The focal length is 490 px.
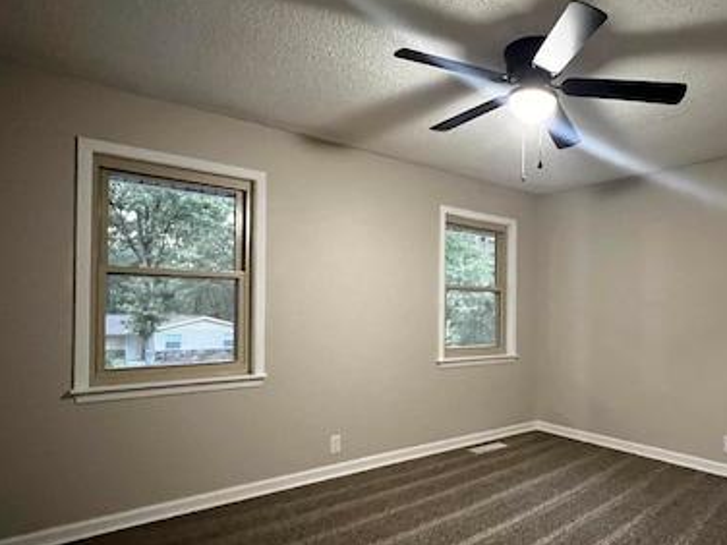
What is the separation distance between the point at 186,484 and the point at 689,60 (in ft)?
12.1

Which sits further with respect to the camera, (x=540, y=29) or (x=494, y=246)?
(x=494, y=246)

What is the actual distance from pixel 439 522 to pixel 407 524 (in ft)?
0.63

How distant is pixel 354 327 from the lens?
3871 mm

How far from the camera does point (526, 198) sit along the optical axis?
487 cm

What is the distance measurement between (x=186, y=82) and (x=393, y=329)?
2.18 metres

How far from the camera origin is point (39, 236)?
2.97m

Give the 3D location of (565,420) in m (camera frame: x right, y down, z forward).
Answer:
(2.04, 1.48, 4.51)

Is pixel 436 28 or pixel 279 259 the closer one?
pixel 436 28

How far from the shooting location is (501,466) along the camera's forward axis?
3.67 m

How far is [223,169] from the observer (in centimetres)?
344

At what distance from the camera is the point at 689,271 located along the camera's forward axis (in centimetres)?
356

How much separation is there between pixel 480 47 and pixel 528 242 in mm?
2948

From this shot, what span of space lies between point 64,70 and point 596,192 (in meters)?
3.97

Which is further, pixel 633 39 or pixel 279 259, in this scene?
pixel 279 259

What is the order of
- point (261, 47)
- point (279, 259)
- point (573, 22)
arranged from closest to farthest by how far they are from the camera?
point (573, 22) < point (261, 47) < point (279, 259)

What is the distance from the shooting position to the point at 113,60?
9.35ft

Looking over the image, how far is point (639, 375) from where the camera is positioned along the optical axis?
3.87m

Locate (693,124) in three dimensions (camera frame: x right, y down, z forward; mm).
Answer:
(2148, -964, 2885)

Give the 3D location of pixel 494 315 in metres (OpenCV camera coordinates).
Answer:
(1.37, 0.45, 4.81)

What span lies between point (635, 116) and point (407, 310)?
2.23 meters

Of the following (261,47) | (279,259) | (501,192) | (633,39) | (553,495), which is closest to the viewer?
(633,39)

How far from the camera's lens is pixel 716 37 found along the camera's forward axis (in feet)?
6.52
